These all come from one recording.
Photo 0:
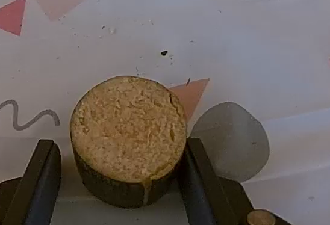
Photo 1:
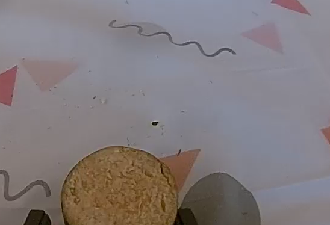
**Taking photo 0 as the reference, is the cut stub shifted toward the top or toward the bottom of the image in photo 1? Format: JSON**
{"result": "toward the bottom"}

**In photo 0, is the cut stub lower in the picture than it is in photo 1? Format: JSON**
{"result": "no"}

